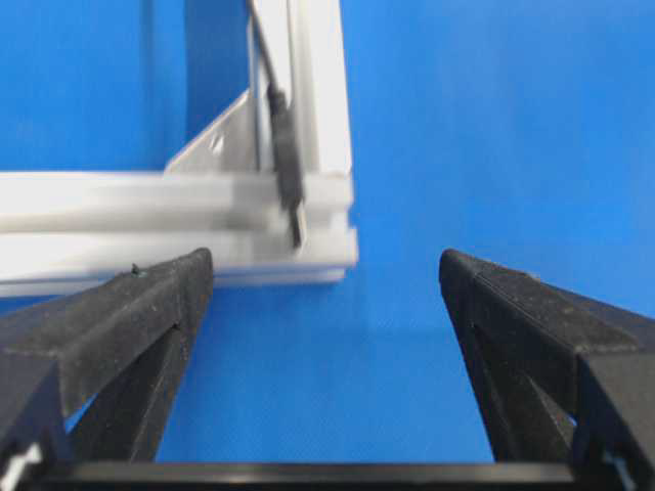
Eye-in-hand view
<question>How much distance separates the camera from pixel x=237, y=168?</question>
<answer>I'd say 0.198 metres.</answer>
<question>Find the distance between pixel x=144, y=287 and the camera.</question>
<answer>It's 0.112 metres away.</answer>
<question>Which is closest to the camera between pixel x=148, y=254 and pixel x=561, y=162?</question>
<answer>That would be pixel x=148, y=254.</answer>
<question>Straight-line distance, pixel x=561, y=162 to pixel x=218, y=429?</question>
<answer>Straight line: 0.161 metres.</answer>
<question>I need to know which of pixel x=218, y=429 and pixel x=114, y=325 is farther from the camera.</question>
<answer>Pixel x=218, y=429.</answer>
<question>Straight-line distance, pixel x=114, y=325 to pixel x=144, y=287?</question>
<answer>roughly 0.019 metres</answer>
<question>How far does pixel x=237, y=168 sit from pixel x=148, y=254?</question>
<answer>The distance is about 0.038 metres.</answer>
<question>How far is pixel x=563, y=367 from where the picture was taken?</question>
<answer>That's 0.086 metres.</answer>
